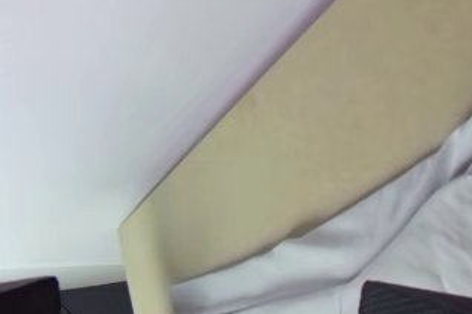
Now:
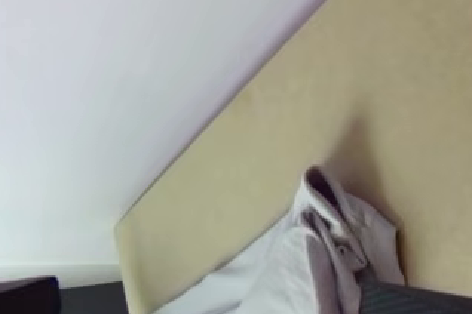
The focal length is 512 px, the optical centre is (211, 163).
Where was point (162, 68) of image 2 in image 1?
[166, 74]
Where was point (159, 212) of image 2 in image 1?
[163, 215]
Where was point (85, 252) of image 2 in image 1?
[85, 253]
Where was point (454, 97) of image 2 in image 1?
[461, 102]
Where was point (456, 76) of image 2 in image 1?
[463, 81]
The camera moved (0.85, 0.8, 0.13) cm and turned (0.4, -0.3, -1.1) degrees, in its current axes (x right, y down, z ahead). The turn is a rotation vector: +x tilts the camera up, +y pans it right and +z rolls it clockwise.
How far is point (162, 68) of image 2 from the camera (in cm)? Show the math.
Match in image 1: (166, 74)
Lens distortion: small
With the camera's turn undone = (166, 74) rotated by (-0.4, 0.3, 1.1) degrees = (170, 77)
Shift in y = 77 − 68 = 9 px, too small to triangulate
Depth by eye ≈ 50.9 cm
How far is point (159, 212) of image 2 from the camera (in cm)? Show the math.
Match in image 1: (163, 215)
Lens distortion: small
With the camera's turn undone = (163, 215) rotated by (-0.4, 0.3, 1.1) degrees = (165, 218)
Shift in x = 165 − 159 = 6 px, too small to triangulate
Depth by eye ≈ 78.2 cm
